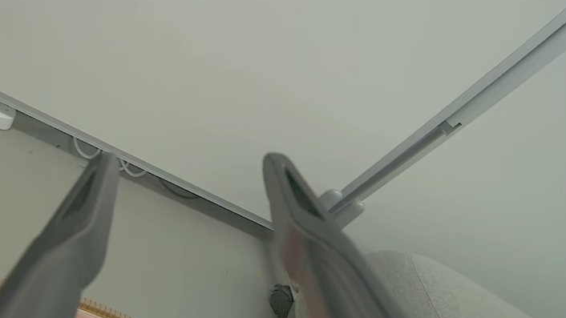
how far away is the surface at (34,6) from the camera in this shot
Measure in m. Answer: 0.516 m.
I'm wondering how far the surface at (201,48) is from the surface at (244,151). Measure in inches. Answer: 9.4 in.
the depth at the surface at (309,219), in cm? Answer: 7.9 cm.
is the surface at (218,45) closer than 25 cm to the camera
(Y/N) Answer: N.
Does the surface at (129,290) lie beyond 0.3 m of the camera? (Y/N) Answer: Y.
